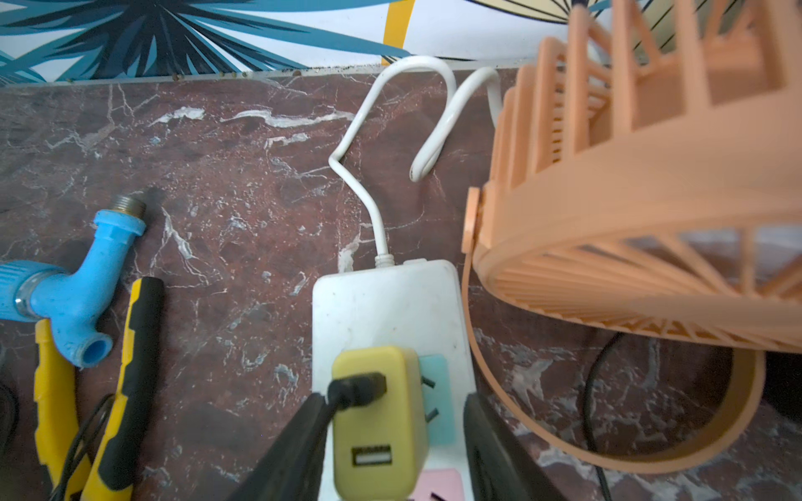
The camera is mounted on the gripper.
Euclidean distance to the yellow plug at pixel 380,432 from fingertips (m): 0.01
